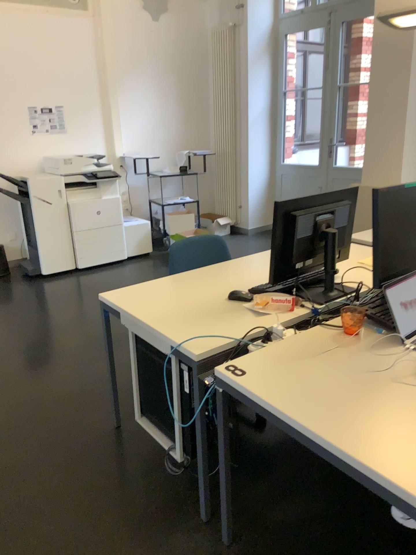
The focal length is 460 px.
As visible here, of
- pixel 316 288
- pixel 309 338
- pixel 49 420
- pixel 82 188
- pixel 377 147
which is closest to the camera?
pixel 309 338

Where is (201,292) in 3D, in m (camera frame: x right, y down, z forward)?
(-0.03, 0.10, 2.13)

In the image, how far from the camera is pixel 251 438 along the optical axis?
224cm

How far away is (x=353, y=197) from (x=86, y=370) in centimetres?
190

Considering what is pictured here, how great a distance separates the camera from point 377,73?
3311mm

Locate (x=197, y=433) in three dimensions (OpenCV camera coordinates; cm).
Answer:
(-4, 65, 186)

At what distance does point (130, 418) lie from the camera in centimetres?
230

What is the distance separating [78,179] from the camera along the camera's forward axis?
4.83 meters

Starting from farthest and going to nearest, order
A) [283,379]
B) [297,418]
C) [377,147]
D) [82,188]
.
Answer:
[82,188]
[377,147]
[283,379]
[297,418]

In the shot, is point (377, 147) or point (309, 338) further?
point (377, 147)

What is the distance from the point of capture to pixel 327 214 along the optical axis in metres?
2.02

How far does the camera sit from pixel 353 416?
1219mm

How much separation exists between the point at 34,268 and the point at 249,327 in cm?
353

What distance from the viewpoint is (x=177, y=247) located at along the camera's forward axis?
8.59ft

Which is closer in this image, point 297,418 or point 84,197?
point 297,418

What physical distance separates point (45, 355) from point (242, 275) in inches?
63.2

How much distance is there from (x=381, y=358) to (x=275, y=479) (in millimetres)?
835

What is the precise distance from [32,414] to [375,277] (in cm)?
191

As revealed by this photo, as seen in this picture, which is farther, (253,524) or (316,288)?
(316,288)

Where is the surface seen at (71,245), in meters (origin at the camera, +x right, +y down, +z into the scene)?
(-1.43, -0.28, 4.86)

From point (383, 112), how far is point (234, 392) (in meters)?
2.79

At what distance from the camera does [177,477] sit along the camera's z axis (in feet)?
6.64

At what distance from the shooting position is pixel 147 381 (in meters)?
2.02
